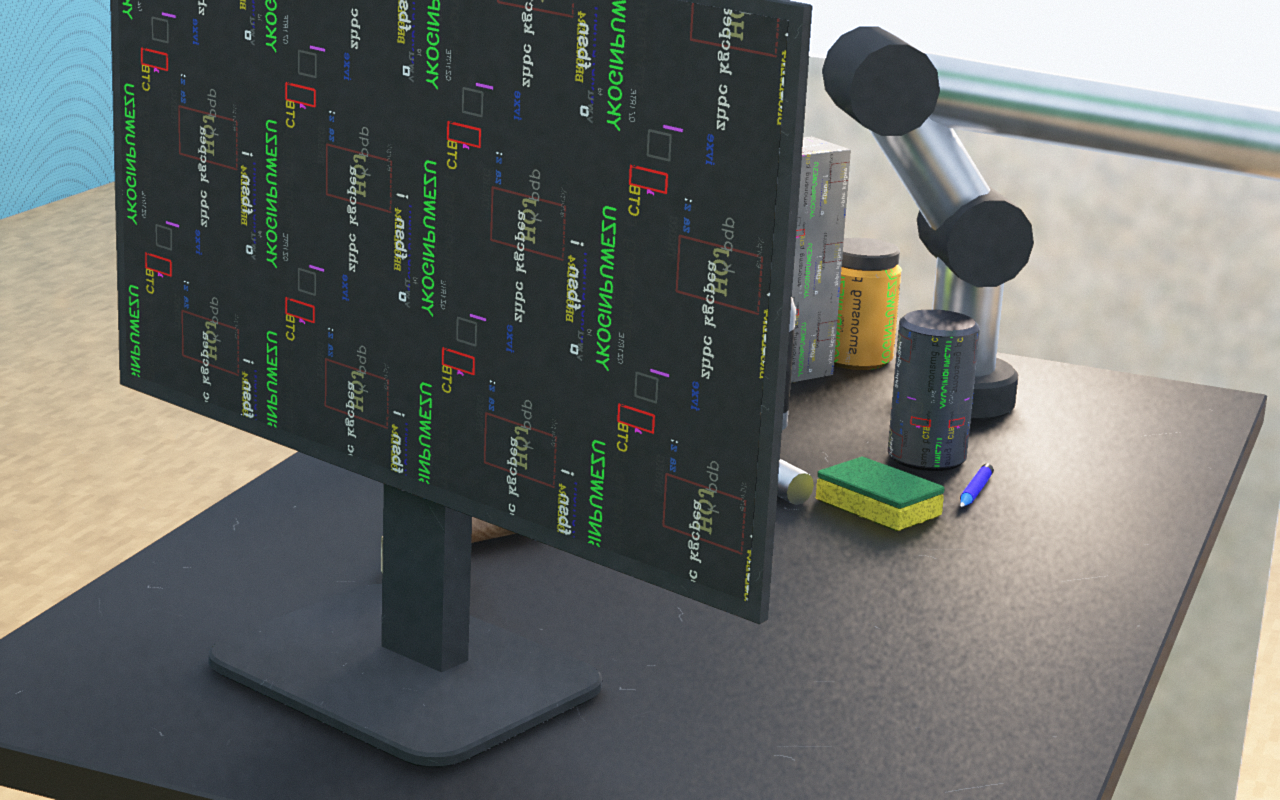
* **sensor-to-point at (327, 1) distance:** 1.42 m
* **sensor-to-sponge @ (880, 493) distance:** 1.80 m
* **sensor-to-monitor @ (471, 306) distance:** 1.40 m
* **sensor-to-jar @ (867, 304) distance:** 2.15 m
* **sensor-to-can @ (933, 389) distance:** 1.90 m
